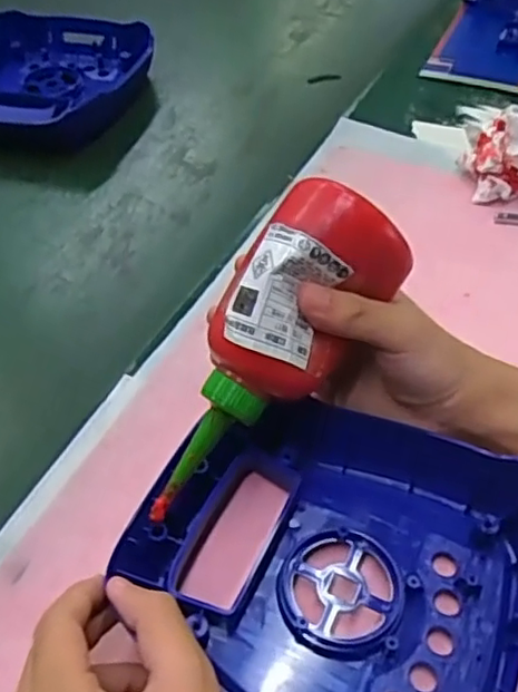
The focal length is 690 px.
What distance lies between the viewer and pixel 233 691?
0.966ft

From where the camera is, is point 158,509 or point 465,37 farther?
point 465,37

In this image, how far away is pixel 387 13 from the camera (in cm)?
73.5

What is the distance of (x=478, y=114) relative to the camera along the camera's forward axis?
0.613 m

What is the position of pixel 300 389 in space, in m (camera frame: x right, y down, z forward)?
(0.018, 0.020, 0.313)

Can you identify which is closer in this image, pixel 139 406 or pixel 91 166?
pixel 139 406

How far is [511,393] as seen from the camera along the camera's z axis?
34.4 cm

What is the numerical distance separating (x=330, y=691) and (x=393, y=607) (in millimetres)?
46

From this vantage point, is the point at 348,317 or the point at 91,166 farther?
the point at 91,166

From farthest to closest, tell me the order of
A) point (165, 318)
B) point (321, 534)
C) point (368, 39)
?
1. point (368, 39)
2. point (165, 318)
3. point (321, 534)

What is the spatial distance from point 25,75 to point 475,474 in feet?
1.810

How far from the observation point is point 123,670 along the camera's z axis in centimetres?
28.4

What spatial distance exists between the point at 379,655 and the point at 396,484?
8.9 centimetres

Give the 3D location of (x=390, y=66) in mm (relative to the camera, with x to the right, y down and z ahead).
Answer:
(124, -265, 662)

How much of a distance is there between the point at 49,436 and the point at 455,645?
0.239m

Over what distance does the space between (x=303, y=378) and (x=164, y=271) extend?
20.8 centimetres

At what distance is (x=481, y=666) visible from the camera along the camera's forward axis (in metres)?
0.300

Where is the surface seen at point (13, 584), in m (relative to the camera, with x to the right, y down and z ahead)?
(-0.118, 0.115, 0.323)

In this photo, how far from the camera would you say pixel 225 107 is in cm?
63.2

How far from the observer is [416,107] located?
2.021 ft

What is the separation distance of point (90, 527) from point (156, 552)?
0.159 ft

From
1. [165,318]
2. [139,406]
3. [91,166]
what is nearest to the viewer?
[139,406]

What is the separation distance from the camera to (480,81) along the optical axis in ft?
2.108
